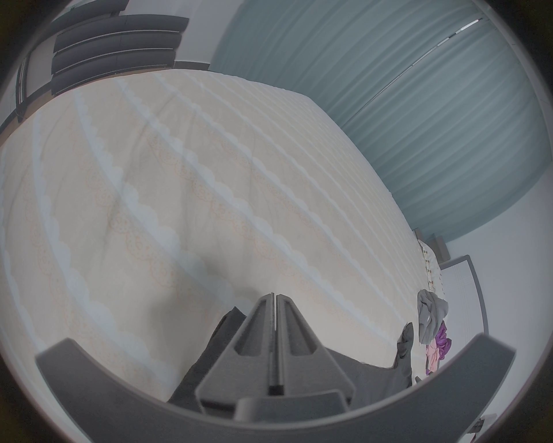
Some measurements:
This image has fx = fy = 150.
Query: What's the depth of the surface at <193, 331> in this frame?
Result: 0.084 m
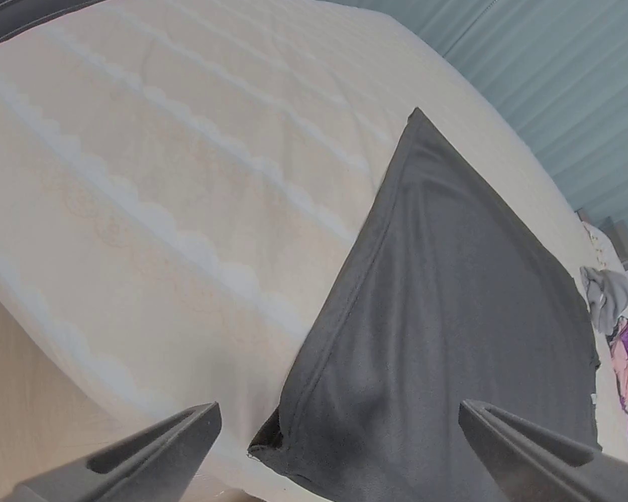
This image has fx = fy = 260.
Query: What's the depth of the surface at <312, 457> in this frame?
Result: 0.108 m
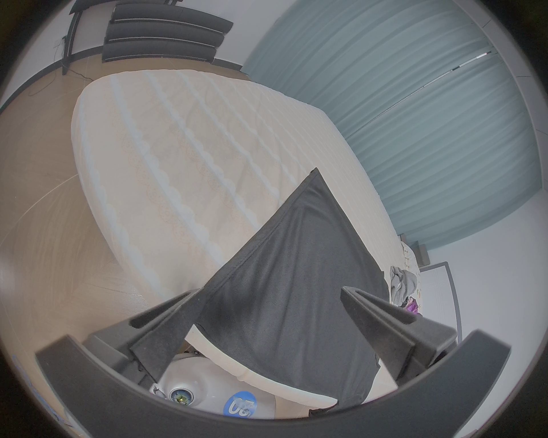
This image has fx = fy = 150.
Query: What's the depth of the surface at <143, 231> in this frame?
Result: 0.129 m
